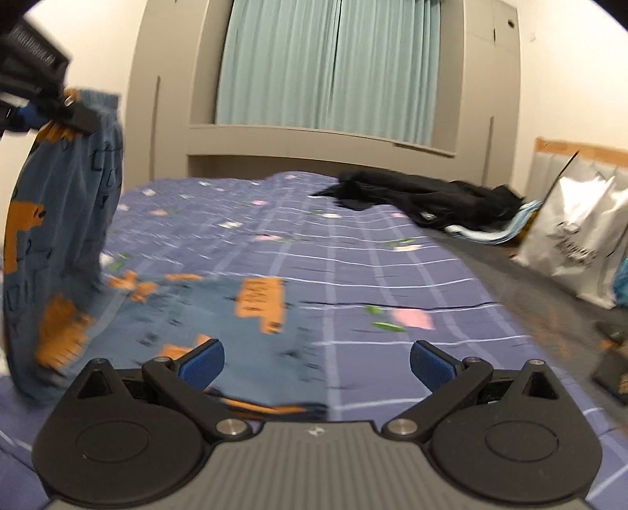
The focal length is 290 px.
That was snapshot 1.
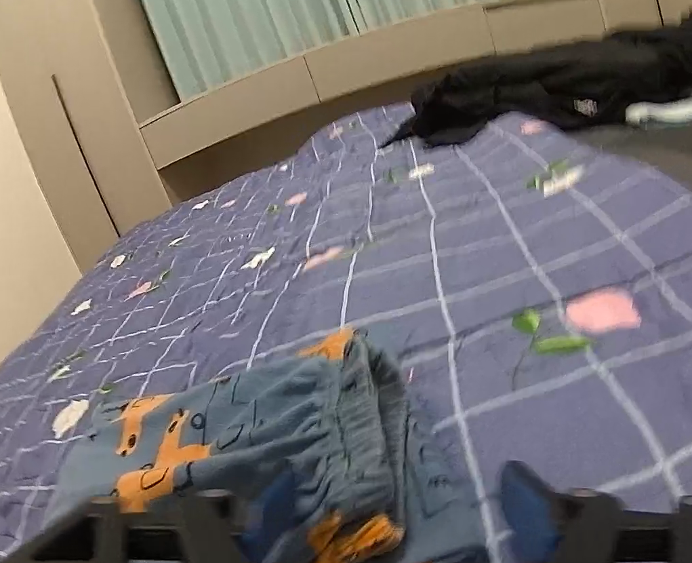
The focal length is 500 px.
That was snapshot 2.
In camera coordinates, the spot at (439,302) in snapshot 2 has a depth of three hundred twenty-six millimetres.
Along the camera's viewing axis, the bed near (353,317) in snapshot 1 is two hundred eighty millimetres out.
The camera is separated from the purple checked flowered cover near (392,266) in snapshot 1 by four hundred twenty-four millimetres.
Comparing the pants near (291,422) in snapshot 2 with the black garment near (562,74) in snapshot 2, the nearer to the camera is the pants.
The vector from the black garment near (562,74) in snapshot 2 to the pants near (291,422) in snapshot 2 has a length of eight hundred ninety-seven millimetres.
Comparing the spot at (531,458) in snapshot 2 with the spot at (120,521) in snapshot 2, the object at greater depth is the spot at (531,458) in snapshot 2.
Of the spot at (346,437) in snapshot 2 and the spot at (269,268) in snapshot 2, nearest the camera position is the spot at (346,437) in snapshot 2.
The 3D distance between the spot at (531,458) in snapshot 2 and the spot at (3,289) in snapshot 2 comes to one thousand nine hundred sixty-eight millimetres.
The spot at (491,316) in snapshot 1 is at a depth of two hundred ninety-nine millimetres.
